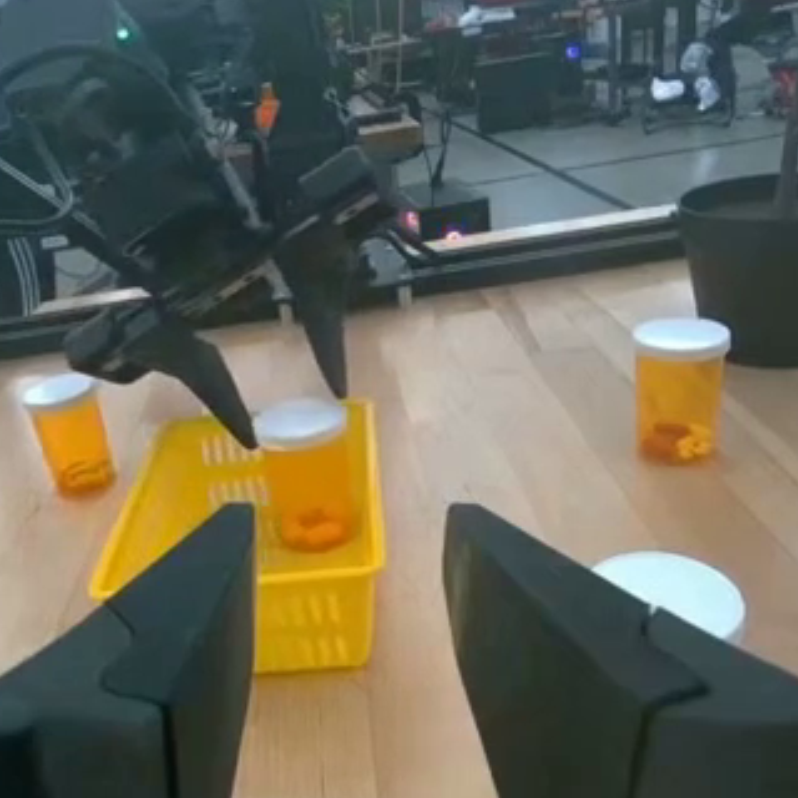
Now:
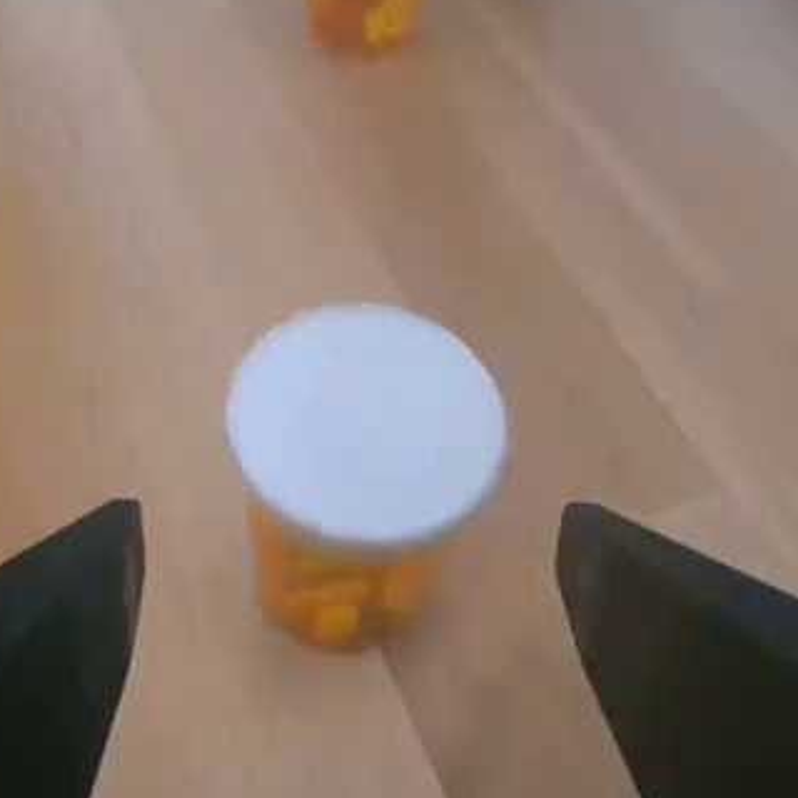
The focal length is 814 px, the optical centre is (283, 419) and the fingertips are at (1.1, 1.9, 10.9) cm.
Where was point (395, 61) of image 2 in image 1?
[700, 468]
